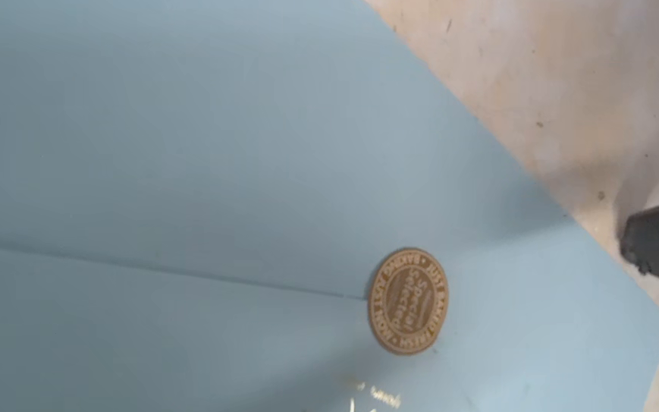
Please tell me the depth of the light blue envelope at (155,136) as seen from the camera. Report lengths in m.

0.097 meters or so.

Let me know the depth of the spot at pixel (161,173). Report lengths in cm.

The depth is 9.8 centimeters.

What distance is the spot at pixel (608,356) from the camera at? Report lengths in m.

About 0.161 meters.

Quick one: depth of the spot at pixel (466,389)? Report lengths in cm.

It's roughly 13.3 centimeters from the lens.

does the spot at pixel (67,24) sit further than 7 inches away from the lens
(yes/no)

no

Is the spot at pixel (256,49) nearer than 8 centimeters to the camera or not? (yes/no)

no

